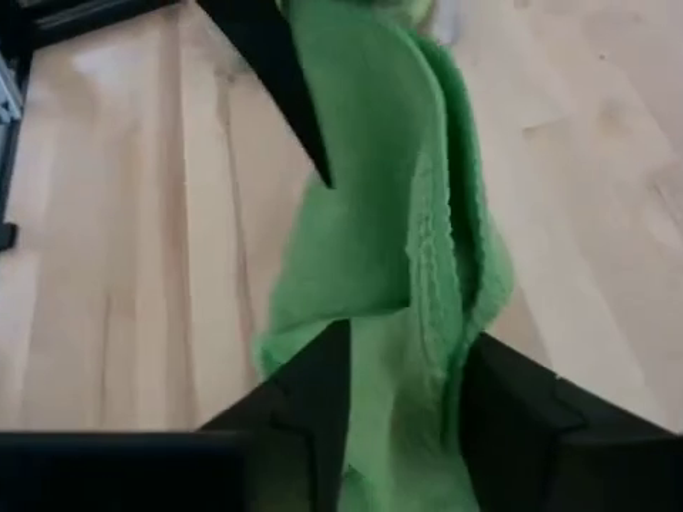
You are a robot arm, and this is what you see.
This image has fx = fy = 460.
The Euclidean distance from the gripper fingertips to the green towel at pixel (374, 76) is 6.5 cm.
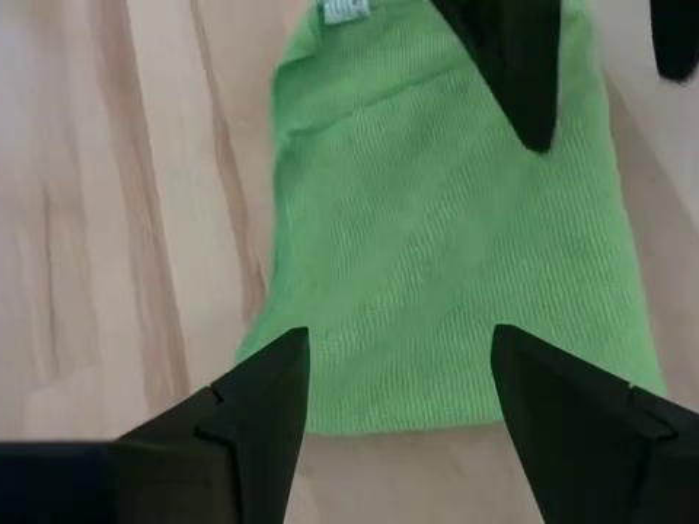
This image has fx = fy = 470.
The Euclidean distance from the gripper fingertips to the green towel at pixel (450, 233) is 11.2 cm.
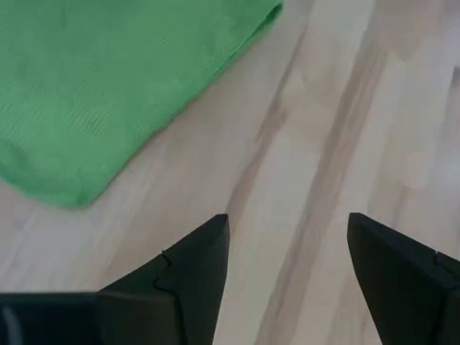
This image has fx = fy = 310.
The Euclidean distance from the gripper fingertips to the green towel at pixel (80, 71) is 14.8 cm.
